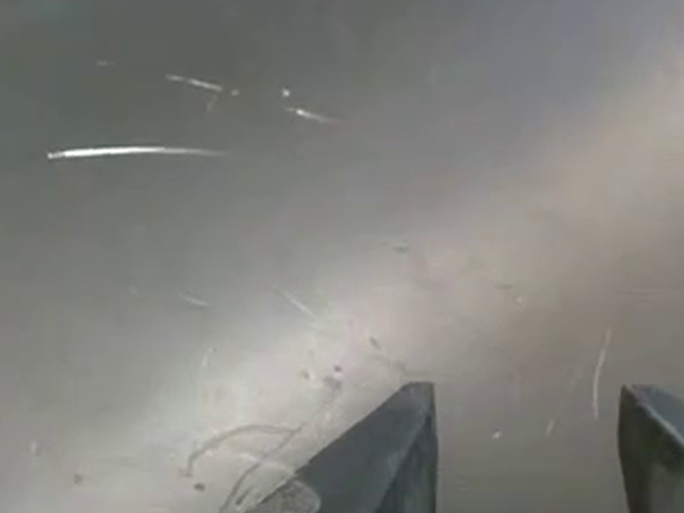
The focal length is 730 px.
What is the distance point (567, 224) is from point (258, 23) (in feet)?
0.412

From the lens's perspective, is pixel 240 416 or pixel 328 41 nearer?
pixel 240 416

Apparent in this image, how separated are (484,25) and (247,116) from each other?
9.3 cm

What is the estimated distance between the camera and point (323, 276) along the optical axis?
0.231 meters

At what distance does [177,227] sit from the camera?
23.3cm

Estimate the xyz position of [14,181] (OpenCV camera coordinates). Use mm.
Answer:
(-95, -22, 234)

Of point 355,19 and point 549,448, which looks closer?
point 549,448

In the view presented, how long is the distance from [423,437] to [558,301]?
0.156m

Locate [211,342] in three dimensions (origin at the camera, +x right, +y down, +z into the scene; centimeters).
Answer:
(-3.7, 2.5, 22.2)

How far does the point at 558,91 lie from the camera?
260mm

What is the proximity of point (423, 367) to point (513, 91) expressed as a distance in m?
0.106

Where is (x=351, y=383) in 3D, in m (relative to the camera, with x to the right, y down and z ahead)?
(0.003, 0.038, 0.219)

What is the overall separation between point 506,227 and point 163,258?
0.355 feet

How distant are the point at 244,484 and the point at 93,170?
0.346 ft

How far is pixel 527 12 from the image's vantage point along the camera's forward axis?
0.889 ft

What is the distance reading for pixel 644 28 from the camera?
0.896ft

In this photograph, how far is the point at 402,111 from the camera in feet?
0.828

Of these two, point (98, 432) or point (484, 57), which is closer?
point (98, 432)

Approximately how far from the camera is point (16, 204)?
23.2cm

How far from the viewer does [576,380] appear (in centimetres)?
22.3

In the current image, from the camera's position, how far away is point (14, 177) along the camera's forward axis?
0.235 metres
